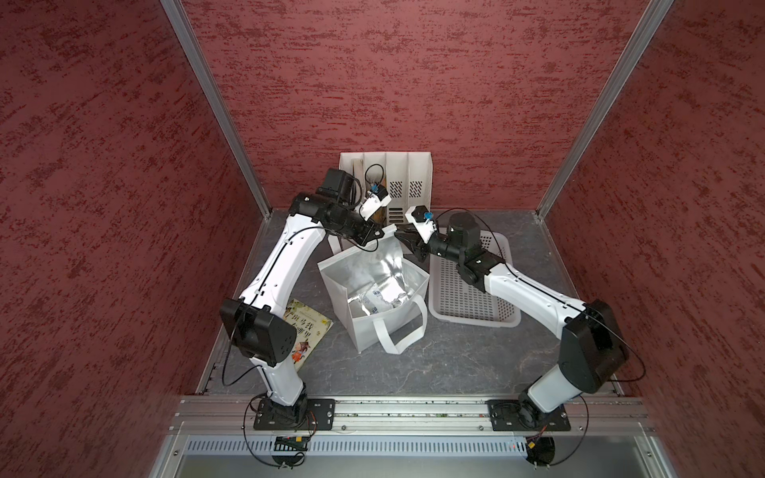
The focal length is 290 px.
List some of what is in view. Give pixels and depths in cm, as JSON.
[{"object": "colourful children's picture book", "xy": [311, 327], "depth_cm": 90.3}, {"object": "aluminium base rail", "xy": [379, 437], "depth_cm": 74.8}]
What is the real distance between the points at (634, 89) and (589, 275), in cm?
57.5
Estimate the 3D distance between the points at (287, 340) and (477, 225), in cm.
43.5
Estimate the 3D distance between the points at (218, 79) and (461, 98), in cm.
73.5
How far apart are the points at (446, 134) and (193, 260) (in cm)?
87.2
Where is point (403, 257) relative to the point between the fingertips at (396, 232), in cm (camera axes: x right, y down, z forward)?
1.7, 6.7, -1.7
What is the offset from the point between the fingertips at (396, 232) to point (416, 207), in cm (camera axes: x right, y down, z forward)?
4.5, -5.6, -10.8
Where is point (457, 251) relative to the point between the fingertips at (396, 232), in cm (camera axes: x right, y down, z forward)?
14.1, 4.6, -10.8
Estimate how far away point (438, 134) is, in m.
0.989
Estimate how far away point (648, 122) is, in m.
0.760
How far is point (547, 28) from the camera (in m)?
0.756
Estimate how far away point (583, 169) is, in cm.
102.3
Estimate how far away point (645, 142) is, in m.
0.769
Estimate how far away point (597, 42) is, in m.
0.788
